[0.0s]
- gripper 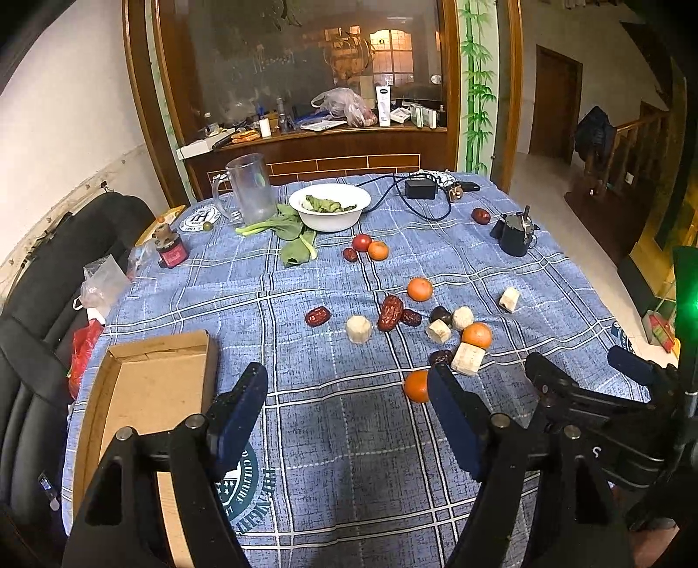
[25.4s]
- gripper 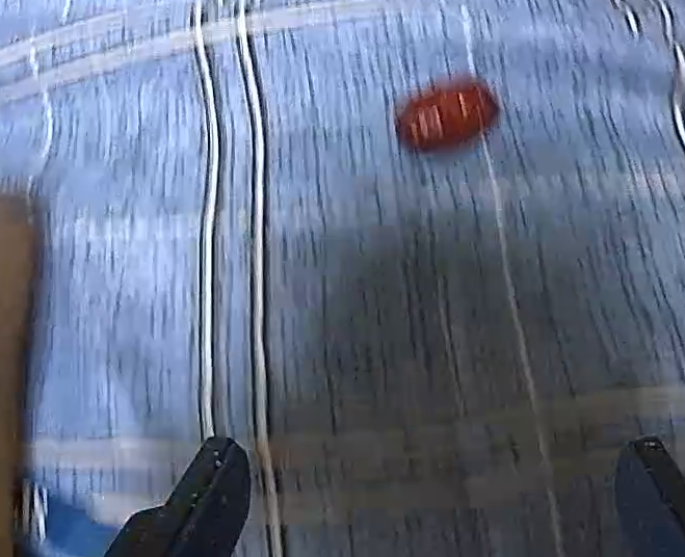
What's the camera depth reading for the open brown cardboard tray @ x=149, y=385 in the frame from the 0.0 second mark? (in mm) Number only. 279
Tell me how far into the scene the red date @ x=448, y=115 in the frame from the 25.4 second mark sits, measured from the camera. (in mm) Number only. 182
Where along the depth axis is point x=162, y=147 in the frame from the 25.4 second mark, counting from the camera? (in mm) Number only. 208
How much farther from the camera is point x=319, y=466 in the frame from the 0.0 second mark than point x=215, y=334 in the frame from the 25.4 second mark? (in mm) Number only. 39
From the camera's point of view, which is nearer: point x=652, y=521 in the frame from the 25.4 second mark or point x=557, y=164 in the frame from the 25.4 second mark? point x=652, y=521 in the frame from the 25.4 second mark
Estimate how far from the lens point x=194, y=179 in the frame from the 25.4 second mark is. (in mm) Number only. 201
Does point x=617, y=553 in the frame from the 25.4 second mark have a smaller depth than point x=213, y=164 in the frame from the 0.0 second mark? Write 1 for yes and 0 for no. 1
